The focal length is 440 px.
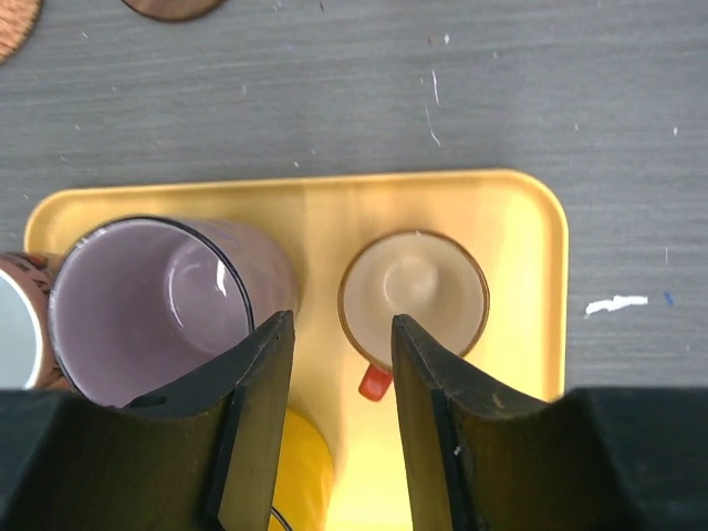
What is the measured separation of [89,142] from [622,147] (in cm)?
29.9

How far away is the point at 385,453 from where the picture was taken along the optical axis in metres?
0.255

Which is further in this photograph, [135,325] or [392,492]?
[392,492]

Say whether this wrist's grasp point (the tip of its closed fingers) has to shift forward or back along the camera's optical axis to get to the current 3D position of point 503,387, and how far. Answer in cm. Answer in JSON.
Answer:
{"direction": "back", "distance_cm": 6.7}

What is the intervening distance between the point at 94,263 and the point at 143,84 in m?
0.126

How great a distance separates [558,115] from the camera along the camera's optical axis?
222mm

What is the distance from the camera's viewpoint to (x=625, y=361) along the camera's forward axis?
0.232 m

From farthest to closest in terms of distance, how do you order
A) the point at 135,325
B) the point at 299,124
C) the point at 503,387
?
the point at 299,124
the point at 135,325
the point at 503,387

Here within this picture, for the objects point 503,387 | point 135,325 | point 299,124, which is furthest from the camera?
point 299,124

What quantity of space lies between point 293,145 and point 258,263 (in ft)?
0.289

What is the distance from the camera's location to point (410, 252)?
23.6 centimetres

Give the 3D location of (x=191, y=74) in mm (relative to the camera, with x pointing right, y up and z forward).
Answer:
(-89, 111, 246)

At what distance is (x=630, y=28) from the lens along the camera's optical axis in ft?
0.700

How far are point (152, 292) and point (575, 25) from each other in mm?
259

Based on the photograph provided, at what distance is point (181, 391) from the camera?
8.0cm

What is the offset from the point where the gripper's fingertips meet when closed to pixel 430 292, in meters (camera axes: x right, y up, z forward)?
(0.047, 0.006, 0.087)

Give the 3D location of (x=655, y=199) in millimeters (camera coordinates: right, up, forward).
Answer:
(158, 36, 221)

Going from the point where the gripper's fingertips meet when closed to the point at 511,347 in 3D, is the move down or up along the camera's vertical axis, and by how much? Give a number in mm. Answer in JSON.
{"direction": "down", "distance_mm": 24}

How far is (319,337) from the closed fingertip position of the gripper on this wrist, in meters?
0.105

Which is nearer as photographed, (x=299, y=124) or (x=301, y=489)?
(x=301, y=489)

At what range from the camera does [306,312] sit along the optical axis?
0.820 ft

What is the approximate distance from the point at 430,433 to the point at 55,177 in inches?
11.17

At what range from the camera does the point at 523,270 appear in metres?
0.230

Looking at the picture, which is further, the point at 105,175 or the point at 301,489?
the point at 105,175

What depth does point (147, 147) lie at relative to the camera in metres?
0.254

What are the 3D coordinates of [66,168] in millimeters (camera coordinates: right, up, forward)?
(-172, 62, 262)

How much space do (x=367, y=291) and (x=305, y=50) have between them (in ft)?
0.446
